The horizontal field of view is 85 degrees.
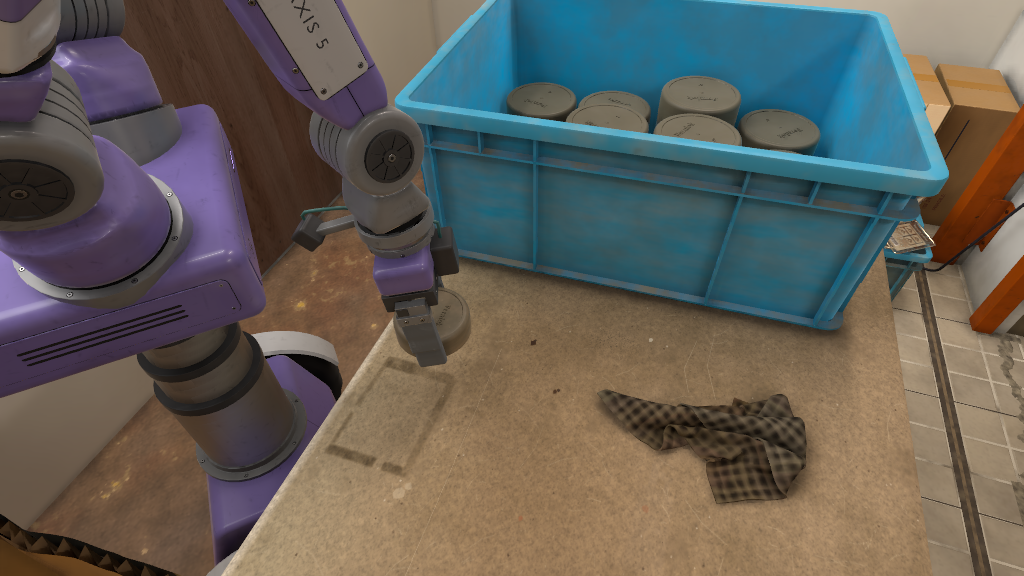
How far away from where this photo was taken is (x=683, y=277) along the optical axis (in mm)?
713

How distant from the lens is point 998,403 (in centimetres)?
147.9

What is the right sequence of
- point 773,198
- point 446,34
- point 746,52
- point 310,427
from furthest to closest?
1. point 446,34
2. point 310,427
3. point 746,52
4. point 773,198

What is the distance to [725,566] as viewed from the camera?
51.2cm

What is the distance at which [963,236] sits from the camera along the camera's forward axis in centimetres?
176.0

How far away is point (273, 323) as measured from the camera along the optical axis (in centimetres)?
172.7

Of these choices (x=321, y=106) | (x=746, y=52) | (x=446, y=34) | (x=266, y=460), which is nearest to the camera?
(x=321, y=106)

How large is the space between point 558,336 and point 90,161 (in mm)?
498

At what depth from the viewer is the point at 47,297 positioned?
54.0 cm

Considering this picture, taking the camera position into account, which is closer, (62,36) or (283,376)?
(62,36)

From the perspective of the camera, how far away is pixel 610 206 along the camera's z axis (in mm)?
668

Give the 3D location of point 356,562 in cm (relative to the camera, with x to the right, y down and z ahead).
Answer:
(-14.5, 25.6, 52.1)

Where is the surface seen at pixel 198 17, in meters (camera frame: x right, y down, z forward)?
(-0.796, -0.687, 1.419)

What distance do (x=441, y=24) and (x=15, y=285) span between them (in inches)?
92.68

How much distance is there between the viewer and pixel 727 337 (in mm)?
697

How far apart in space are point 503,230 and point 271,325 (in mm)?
1230

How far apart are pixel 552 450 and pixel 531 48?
2.311 ft

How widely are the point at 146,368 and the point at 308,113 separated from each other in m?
1.31

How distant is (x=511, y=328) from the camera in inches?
28.15

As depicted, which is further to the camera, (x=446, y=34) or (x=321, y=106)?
(x=446, y=34)

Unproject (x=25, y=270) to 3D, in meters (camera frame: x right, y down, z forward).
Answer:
(-0.467, -0.017, 0.537)

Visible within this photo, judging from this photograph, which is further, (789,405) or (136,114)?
(136,114)

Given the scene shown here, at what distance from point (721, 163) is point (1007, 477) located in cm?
136.8
